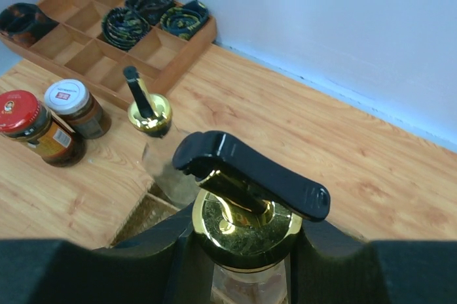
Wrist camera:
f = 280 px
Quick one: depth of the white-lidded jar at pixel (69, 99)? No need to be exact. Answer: 43 centimeters
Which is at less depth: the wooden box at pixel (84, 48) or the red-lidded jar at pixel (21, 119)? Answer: The red-lidded jar
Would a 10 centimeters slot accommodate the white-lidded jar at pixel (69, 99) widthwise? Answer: Yes
